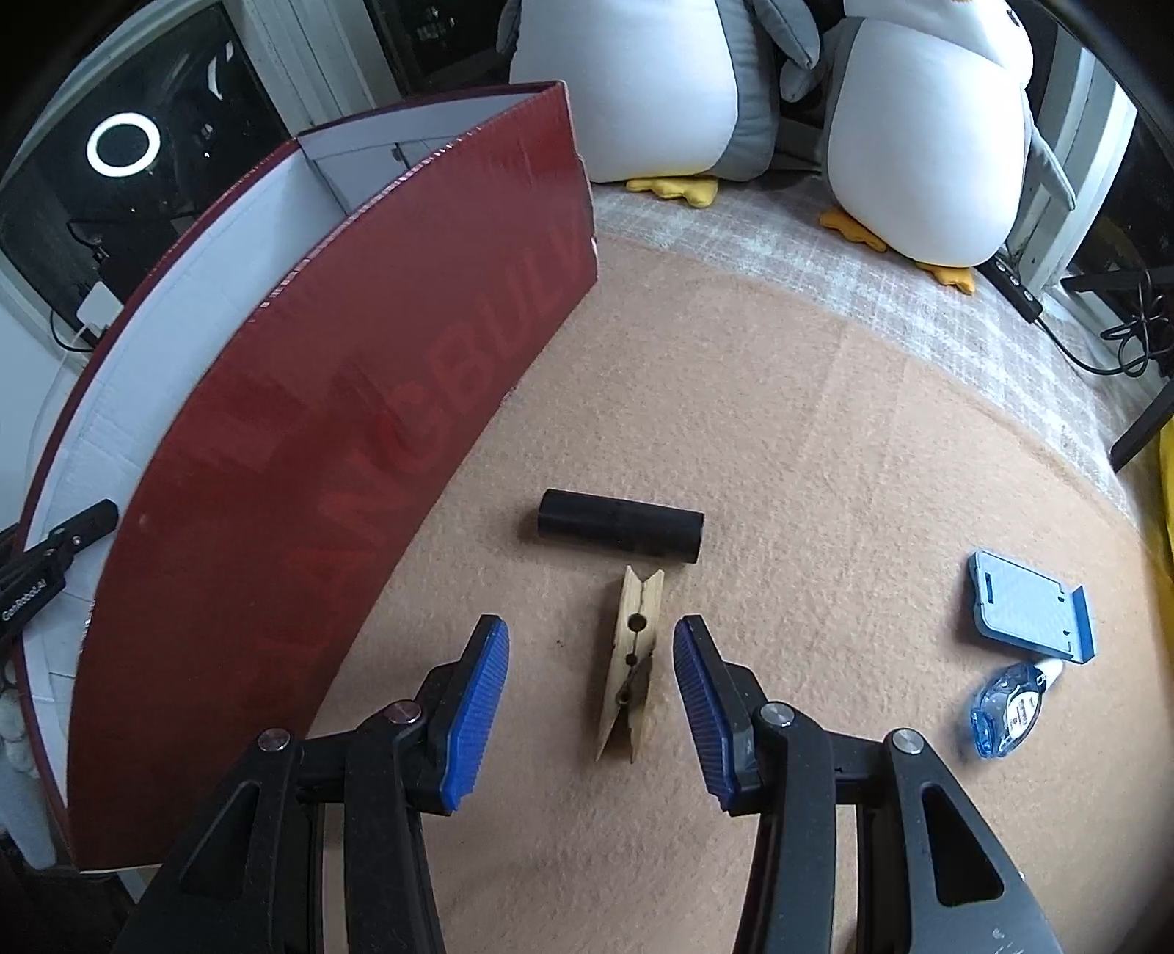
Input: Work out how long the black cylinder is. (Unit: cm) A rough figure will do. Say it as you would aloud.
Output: Five centimetres
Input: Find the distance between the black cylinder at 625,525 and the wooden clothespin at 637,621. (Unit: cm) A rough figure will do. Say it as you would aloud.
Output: Three centimetres
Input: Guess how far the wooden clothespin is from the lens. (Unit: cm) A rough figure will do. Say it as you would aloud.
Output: Thirteen centimetres
